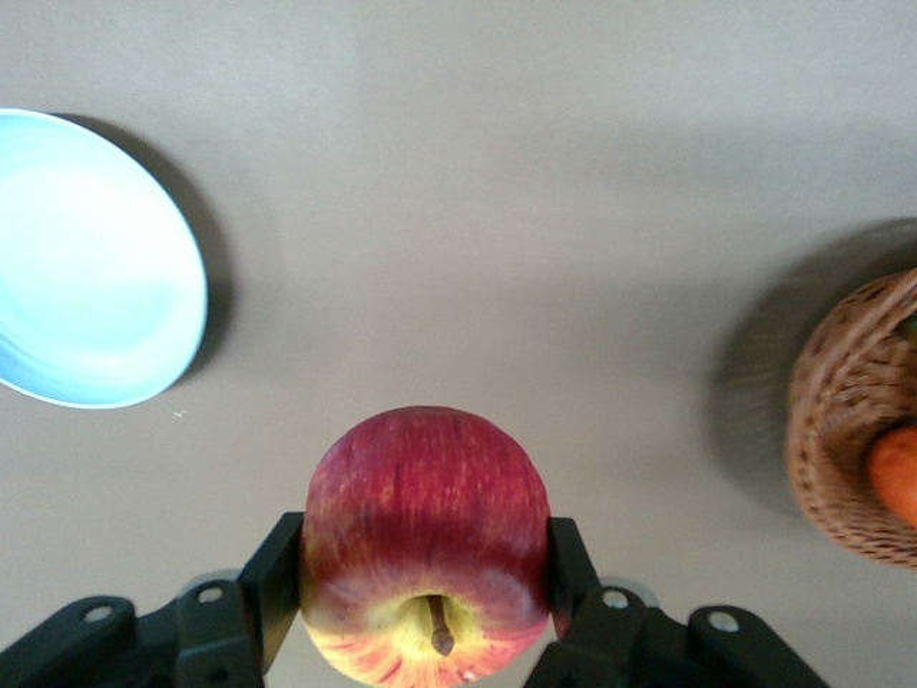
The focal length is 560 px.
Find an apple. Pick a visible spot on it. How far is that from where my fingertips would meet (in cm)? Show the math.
Where the fingertips would meet: pixel (428, 560), depth ≈ 16.4 cm
Apple: pixel (424, 543), depth ≈ 12.8 cm
Ahead = object depth − fingertip depth = 12.8 − 16.4 = -3.6 cm
Right of the fingertips ≈ 0.1 cm
Down from the fingertips ≈ -1.7 cm
Total distance = √(ahead² + right² + down²) = √((-3.6)² + 0.1² + (-1.7)²) = 4.0 cm
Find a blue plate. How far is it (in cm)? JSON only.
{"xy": [103, 283], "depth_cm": 38.1}
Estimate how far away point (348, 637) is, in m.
0.134
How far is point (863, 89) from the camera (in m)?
0.329
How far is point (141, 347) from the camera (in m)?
0.396
